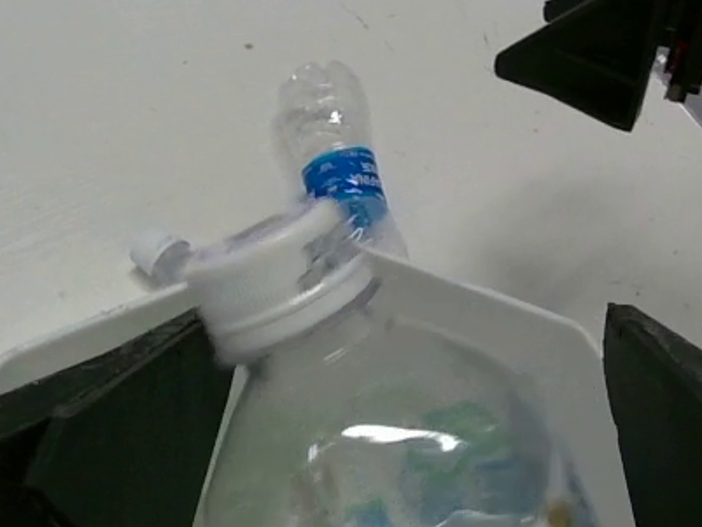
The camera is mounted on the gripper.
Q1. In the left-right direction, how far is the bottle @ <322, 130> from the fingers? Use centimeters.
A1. left: 9.2cm

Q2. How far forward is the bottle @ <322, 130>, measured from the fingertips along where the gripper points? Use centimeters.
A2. 34.0cm

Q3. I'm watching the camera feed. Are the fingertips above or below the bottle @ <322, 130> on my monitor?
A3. below

